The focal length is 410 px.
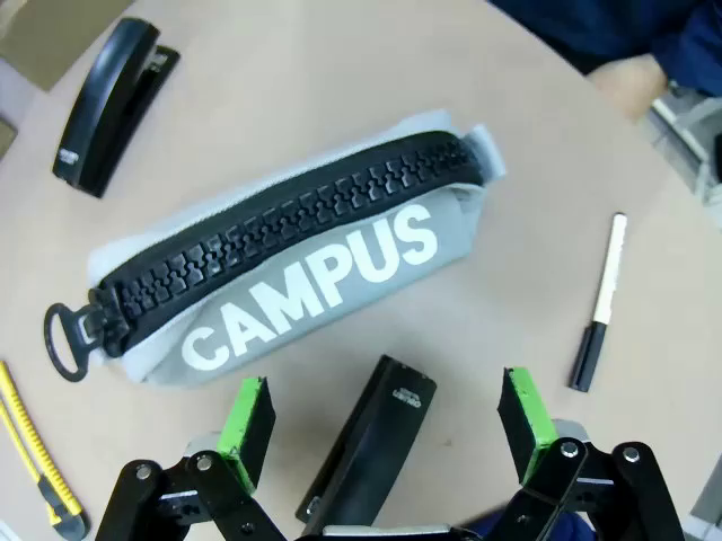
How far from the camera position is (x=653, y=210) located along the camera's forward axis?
0.928ft

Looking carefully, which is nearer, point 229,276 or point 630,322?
point 229,276

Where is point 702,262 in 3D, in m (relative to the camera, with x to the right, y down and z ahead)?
(0.316, -0.016, 0.286)

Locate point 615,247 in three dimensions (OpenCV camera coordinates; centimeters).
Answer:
(19.3, -2.4, 27.0)

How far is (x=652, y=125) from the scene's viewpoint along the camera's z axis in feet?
3.50

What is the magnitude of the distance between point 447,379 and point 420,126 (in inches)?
5.95

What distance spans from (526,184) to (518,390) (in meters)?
0.20

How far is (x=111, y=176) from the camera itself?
0.24 meters

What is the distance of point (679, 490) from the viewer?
0.26 metres

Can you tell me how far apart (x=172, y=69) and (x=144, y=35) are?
0.05 metres

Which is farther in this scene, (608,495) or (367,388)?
(367,388)

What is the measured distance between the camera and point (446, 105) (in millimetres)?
268

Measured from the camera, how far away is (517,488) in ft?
0.81

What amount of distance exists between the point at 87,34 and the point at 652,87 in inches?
21.42

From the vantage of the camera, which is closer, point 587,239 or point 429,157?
point 429,157

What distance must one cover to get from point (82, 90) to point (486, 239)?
280 mm

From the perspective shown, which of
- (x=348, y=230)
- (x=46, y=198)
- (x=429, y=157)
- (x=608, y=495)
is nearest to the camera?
(x=608, y=495)

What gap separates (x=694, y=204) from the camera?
0.956 feet

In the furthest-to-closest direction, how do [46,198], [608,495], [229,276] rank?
[46,198]
[229,276]
[608,495]

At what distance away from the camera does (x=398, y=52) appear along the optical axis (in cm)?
27.0

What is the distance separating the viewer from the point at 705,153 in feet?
3.48

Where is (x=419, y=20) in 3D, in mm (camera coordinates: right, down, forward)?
(45, -202, 275)

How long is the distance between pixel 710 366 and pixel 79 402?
516mm
